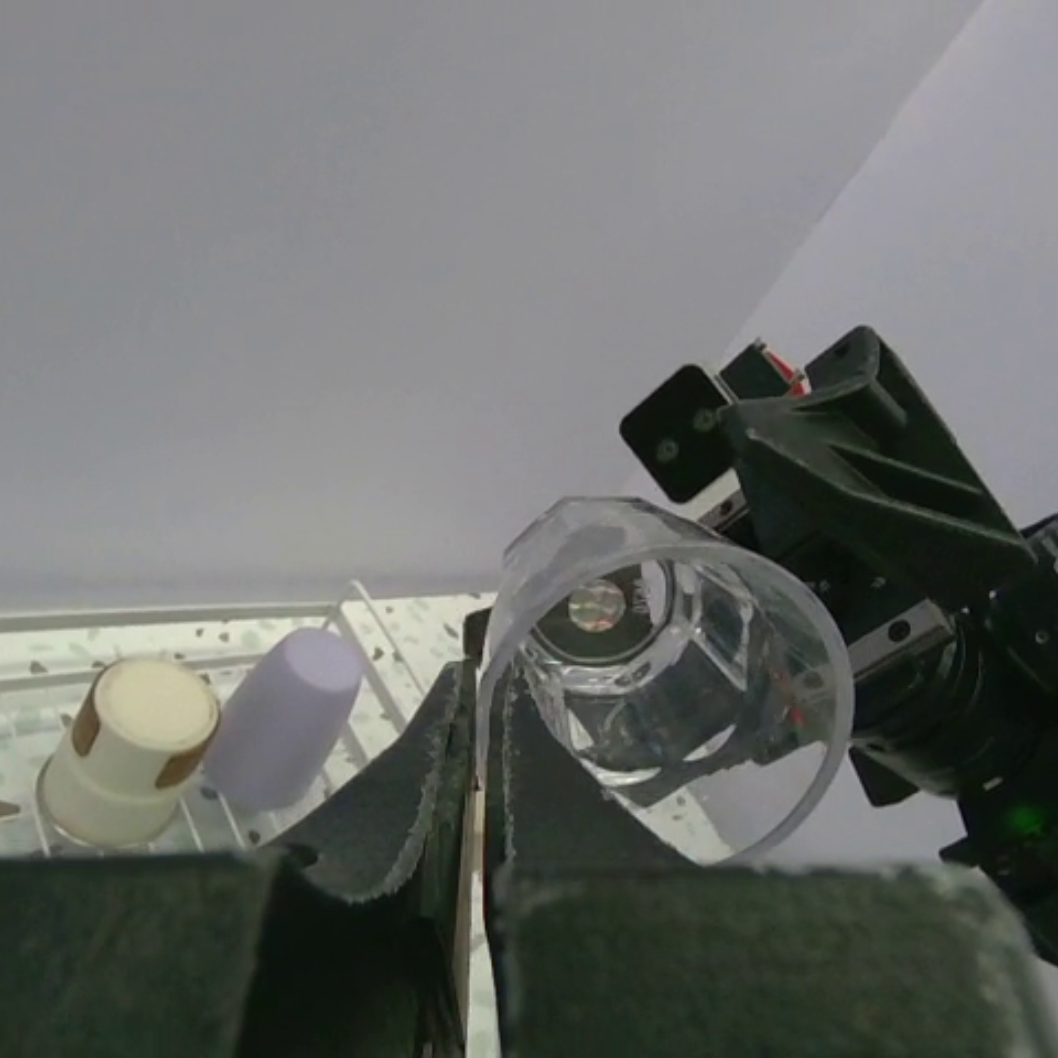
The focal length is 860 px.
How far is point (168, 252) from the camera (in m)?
0.519
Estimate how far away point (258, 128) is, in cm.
50.0
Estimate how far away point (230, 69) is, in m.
0.468
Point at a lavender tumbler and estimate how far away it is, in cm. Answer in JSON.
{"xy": [289, 715], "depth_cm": 51.0}
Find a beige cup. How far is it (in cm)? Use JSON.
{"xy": [113, 783], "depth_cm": 45.0}
